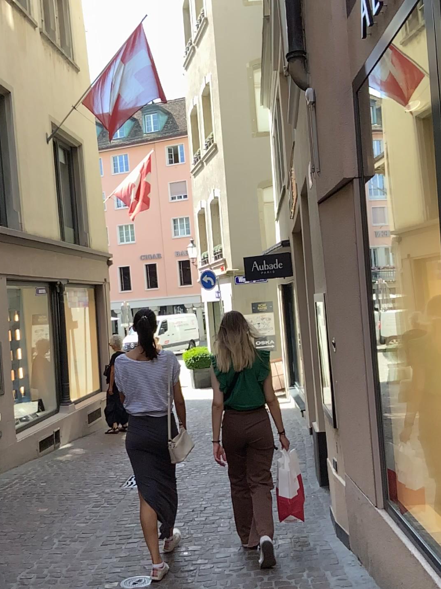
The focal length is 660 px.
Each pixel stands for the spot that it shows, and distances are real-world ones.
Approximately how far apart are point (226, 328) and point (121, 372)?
2.35ft

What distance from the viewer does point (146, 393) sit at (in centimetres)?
410

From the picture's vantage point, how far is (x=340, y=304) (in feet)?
12.0

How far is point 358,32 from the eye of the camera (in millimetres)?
3096

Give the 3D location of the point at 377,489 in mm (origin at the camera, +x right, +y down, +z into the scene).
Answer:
(856, 1061, 3573)

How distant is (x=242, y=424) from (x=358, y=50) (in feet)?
7.59

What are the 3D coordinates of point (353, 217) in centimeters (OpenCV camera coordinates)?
(69, -40, 345)

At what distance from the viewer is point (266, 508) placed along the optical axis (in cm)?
408

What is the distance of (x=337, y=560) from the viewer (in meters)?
3.91

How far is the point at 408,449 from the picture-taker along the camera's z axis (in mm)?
4333

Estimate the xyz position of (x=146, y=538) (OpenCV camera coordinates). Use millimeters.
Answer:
(-470, 1545, 4128)

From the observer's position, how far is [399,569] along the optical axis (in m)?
2.97

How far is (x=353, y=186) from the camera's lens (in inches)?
136

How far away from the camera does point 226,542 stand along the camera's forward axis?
4.55 m
